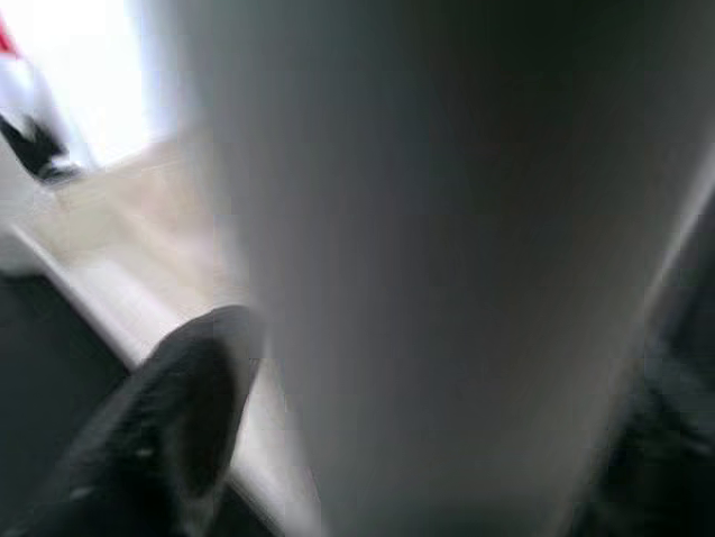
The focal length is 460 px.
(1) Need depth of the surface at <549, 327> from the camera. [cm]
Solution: 7.4 centimeters
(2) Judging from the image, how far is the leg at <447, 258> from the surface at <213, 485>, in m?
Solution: 0.050 meters
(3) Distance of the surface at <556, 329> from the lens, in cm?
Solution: 7.4 centimeters
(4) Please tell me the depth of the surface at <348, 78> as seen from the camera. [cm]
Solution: 4.6 centimeters
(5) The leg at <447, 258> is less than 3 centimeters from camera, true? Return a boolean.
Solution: false
